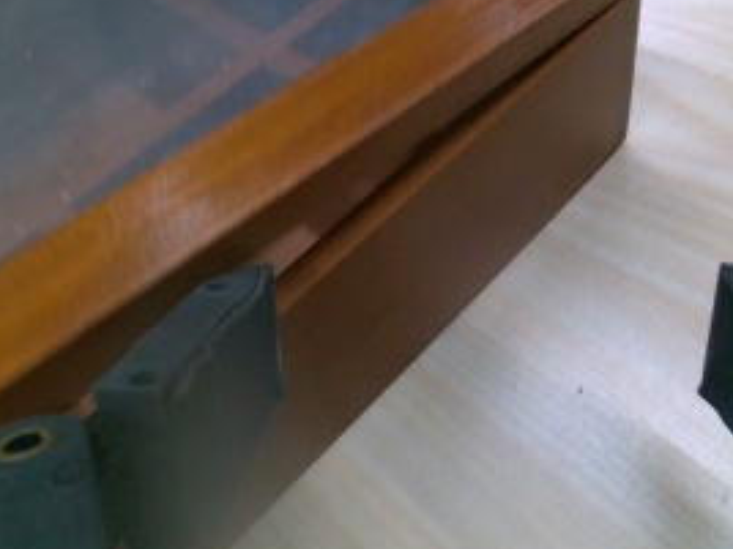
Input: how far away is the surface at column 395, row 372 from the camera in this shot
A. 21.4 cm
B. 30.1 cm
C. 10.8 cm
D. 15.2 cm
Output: D.
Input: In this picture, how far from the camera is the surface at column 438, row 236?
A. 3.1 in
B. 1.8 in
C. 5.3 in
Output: C.
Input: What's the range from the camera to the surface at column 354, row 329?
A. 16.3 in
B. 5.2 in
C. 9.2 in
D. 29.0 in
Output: B.
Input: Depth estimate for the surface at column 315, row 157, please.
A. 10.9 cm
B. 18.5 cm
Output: A.
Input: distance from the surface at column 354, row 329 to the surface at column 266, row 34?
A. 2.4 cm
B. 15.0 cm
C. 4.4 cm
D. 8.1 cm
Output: D.
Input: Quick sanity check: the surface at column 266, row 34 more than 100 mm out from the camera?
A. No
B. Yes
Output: B.
